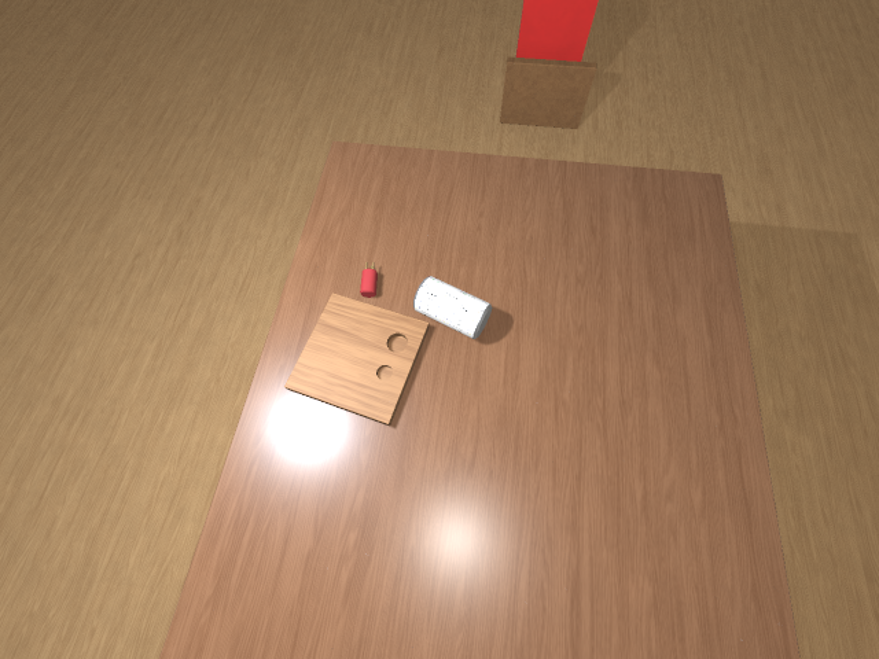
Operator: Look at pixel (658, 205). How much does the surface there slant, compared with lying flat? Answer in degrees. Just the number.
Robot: 0
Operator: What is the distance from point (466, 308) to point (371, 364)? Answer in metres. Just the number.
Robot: 0.18
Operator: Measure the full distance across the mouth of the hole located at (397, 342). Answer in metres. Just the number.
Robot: 0.04
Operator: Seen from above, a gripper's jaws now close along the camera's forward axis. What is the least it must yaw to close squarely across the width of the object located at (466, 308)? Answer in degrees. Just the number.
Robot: 29
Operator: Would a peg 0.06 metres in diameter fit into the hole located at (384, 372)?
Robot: No
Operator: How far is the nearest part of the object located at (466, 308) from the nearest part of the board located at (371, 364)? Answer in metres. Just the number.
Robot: 0.01
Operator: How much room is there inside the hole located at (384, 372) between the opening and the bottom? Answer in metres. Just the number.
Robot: 0.01
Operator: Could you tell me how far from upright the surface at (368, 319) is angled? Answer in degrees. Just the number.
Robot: 90
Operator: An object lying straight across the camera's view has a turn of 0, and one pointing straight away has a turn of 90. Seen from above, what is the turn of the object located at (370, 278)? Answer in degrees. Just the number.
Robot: 89
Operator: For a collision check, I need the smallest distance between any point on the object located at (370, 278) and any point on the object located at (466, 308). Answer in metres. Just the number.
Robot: 0.08
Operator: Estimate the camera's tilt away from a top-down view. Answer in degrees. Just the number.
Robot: 24
